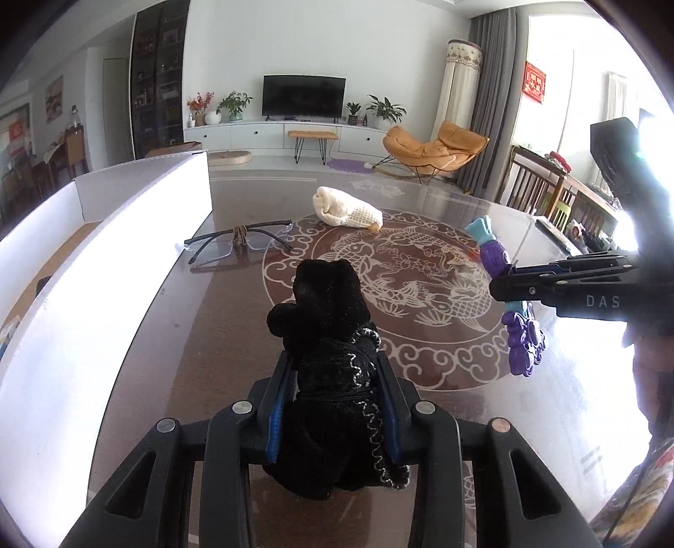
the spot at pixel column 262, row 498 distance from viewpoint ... 0.117 metres.
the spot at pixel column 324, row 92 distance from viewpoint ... 2.164 metres.
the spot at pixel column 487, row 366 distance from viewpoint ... 0.205 metres.
